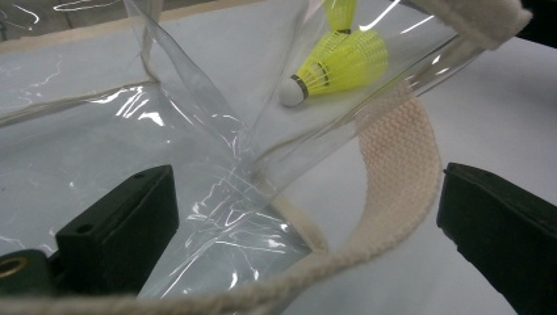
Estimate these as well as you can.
depth of the spot at (167, 205)
(in inches) No need to be exact.
3 inches
Report the depth value at the spot at (130, 247). (in inches) No need to be exact.
3 inches
Is the spot at (133, 263) at less than 1 inch from the camera? Write 1 for yes and 0 for no.
0
